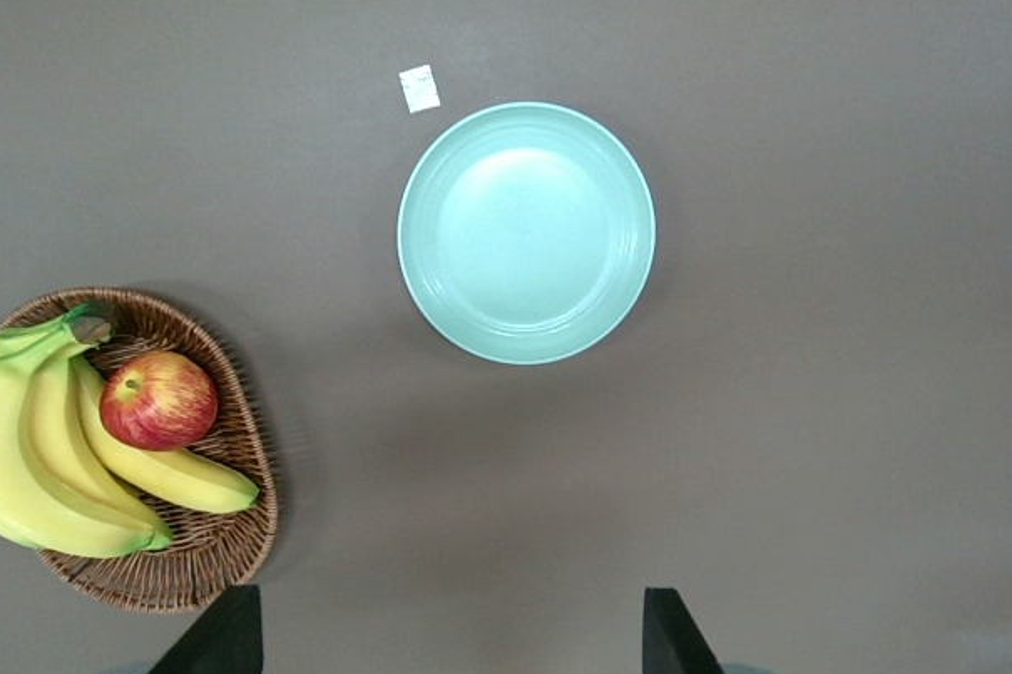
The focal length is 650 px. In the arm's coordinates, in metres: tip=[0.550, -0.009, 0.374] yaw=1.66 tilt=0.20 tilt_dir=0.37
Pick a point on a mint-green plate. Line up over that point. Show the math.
Mint-green plate: at (526, 224)
Spot straight below the gripper: (455, 306)
Gap right in the picture ≈ 0.057 m
Gap up in the picture ≈ 0.062 m
Picture right, in the arm's axes = (cos(yaw), sin(yaw)) = (cos(1.66), sin(1.66)) = (-0.089, 0.996)
Picture up, in the arm's axes = (-sin(yaw), cos(yaw)) = (-0.996, -0.089)
Move = gap right · picture right + gap up · picture up = 0.057 · (-0.089, 0.996) + 0.062 · (-0.996, -0.089) = (-0.067, 0.051) m
New position = tip + move = (0.550, -0.009) + (-0.067, 0.051) = (0.483, 0.042) m
Length of the move = √((-0.067)² + 0.051²) = 0.084 m
Lined up to begin with (within 0.02 m)? 0.084 ≥ 0.02, so no
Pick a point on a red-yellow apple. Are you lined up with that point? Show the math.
Red-yellow apple: at (161, 400)
Spot straight below the gripper: (455, 306)
Gap right in the picture ≈ -0.212 m
Gap up in the picture ≈ -0.049 m
Picture right, in the arm's axes = (cos(yaw), sin(yaw)) = (cos(1.66), sin(1.66)) = (-0.089, 0.996)
Picture up, in the arm's axes = (-sin(yaw), cos(yaw)) = (-0.996, -0.089)
Move = gap right · picture right + gap up · picture up = -0.212 · (-0.089, 0.996) + (-0.049) · (-0.996, -0.089) = (0.068, -0.207) m
New position = tip + move = (0.550, -0.009) + (0.068, -0.207) = (0.618, -0.216) m
Length of the move = √(0.068² + (-0.207)²) = 0.218 m
Lined up (within 0.02 m)? 0.218 ≥ 0.02, so no
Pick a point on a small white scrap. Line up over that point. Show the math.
Small white scrap: at (417, 82)
Spot straight below the gripper: (455, 306)
Gap right in the picture ≈ -0.023 m
Gap up in the picture ≈ 0.169 m
Picture right, in the arm's axes = (cos(yaw), sin(yaw)) = (cos(1.66), sin(1.66)) = (-0.089, 0.996)
Picture up, in the arm's axes = (-sin(yaw), cos(yaw)) = (-0.996, -0.089)
Move = gap right · picture right + gap up · picture up = -0.023 · (-0.089, 0.996) + 0.169 · (-0.996, -0.089) = (-0.166, -0.038) m
New position = tip + move = (0.550, -0.009) + (-0.166, -0.038) = (0.384, -0.047) m
Length of the move = √((-0.166)² + (-0.038)²) = 0.170 m
Lined up to begin with (within 0.02 m)? 0.170 ≥ 0.02, so no
